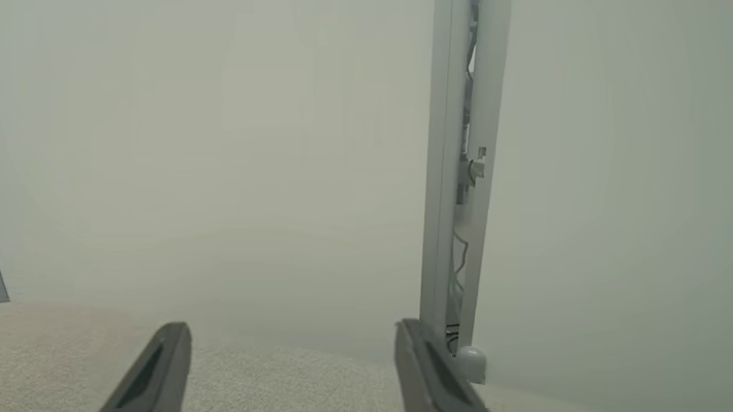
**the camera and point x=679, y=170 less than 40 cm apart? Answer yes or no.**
No

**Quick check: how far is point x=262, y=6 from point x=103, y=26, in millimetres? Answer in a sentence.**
The real-world distance between point x=262, y=6 and point x=103, y=26 is approximately 275 mm.

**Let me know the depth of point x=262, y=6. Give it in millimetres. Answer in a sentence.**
From where the picture was taken, point x=262, y=6 is about 669 mm away.

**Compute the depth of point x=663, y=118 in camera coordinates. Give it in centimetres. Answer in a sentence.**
The camera is separated from point x=663, y=118 by 56.2 cm.

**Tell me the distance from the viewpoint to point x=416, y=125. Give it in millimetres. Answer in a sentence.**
Point x=416, y=125 lies at roughly 642 mm from the camera.

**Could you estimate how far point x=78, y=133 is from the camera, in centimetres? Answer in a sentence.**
The camera sees point x=78, y=133 at a depth of 83.4 cm.

